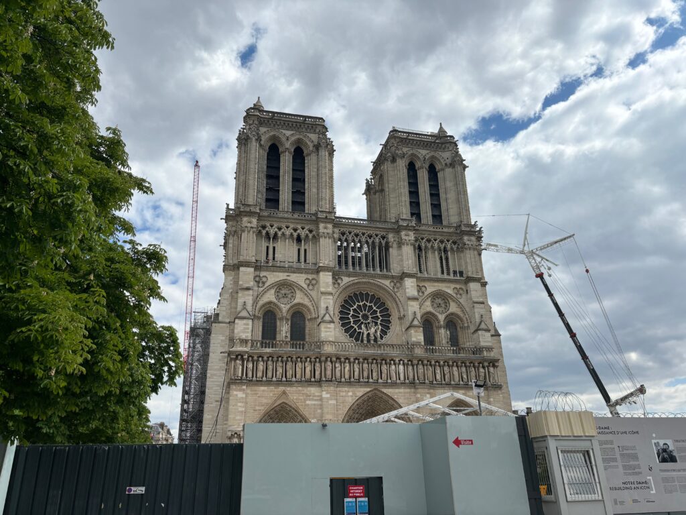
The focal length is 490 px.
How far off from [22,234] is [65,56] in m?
4.23

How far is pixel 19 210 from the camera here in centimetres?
714

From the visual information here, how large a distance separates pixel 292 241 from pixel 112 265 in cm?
2674

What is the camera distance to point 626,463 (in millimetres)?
14469

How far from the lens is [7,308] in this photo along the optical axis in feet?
27.8

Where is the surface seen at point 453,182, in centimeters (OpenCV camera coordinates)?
(1012, -688, 4481)

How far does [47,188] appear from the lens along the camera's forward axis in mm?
7582

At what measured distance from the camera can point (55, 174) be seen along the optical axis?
337 inches

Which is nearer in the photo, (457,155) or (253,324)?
(253,324)

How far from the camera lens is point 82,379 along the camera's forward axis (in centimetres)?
1059

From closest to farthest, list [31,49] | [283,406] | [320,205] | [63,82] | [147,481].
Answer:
[31,49]
[63,82]
[147,481]
[283,406]
[320,205]

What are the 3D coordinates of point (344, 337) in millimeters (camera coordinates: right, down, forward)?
(125, 5984, 36688)

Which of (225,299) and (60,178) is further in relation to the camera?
(225,299)

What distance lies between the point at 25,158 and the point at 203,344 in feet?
146

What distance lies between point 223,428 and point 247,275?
10523 millimetres

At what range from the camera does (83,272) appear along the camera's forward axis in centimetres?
1102

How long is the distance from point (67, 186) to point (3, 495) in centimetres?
872

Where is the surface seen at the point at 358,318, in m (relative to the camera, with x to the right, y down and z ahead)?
(1.17, 4.74, 37.97)

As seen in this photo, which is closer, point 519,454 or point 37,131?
point 37,131

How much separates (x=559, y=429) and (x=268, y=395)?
21.5 m

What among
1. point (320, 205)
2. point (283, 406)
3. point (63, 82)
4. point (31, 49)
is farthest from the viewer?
point (320, 205)

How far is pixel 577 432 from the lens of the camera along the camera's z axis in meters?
14.2

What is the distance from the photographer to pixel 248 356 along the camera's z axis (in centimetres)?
3266
